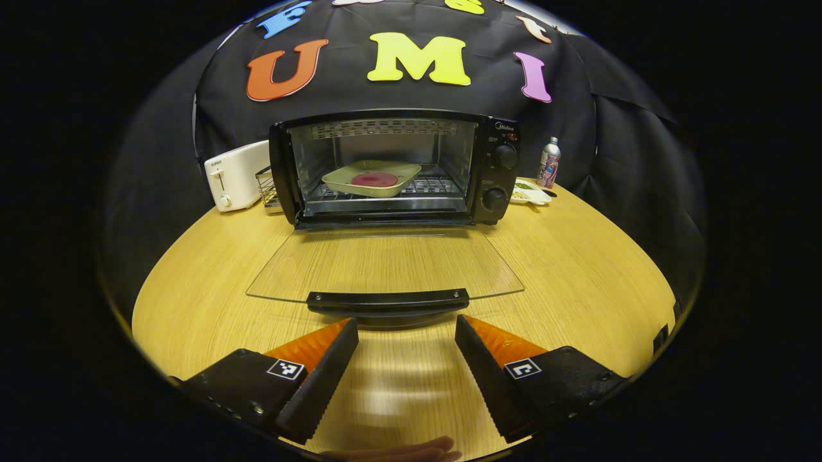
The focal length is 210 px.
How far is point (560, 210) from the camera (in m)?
0.37
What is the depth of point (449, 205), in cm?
29.5
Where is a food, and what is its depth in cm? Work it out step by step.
Position in the image: (377, 180)
Edges: (351, 179), (397, 179)
Size in pixels = 397 - 351 = 46 px
Actual size ~ 7.6 cm
Distance = focal length * actual size / size in pixels = 210 * 7.6 / 46 = 34.7 cm
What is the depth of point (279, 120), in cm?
44.8
